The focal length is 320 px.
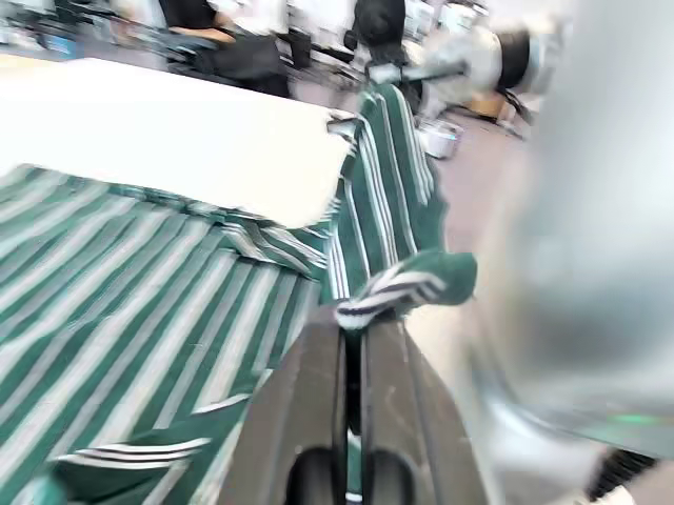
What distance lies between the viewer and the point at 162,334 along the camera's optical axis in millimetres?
193

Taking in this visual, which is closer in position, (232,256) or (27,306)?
(27,306)

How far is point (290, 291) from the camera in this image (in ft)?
0.785

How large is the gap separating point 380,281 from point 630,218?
13.1cm

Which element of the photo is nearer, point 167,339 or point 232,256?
point 167,339

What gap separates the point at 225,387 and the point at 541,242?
7.47 inches

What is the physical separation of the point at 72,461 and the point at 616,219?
0.848 feet

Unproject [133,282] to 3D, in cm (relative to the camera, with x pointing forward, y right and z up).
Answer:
(21.9, -14.6, -0.5)

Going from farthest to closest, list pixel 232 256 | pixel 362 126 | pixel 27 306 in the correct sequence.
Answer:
pixel 232 256 > pixel 27 306 > pixel 362 126

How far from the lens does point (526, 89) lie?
333 mm

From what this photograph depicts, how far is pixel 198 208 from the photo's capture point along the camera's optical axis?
0.288 metres

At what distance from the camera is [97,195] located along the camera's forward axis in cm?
28.6

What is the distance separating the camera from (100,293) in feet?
0.679

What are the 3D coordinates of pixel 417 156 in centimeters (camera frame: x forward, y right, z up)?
(13.0, 2.9, 4.9)

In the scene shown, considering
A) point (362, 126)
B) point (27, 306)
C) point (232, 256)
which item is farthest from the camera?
point (232, 256)

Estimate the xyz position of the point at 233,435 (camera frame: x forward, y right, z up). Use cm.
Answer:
(15.6, -5.5, -7.8)

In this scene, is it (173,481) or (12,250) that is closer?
(173,481)

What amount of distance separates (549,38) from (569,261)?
0.289 m

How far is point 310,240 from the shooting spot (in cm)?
28.5

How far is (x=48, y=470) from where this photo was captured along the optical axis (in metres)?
0.131

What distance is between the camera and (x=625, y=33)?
5.50 inches

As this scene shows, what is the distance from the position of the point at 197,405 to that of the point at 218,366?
2.4cm

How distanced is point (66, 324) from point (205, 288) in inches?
3.06
